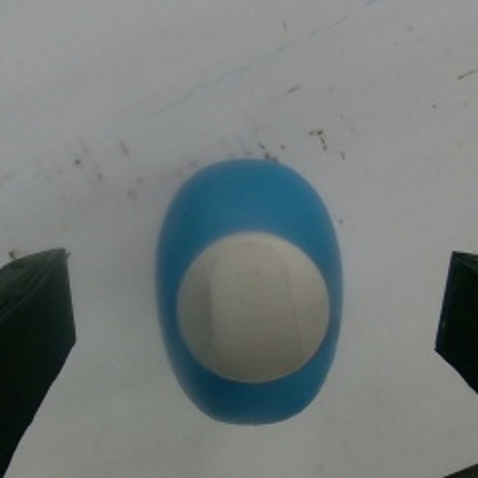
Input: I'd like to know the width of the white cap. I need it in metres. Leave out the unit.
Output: 0.031
